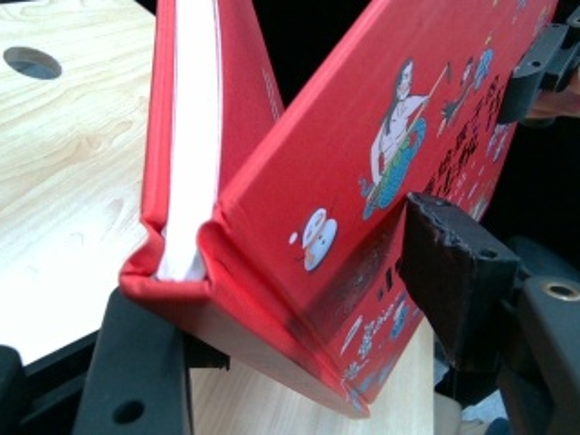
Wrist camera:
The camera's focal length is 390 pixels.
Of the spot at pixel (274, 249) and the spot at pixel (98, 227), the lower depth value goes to the spot at pixel (274, 249).
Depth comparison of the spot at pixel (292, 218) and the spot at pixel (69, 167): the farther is the spot at pixel (69, 167).
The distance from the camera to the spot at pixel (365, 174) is 8 cm.
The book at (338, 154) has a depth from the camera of 7 cm.
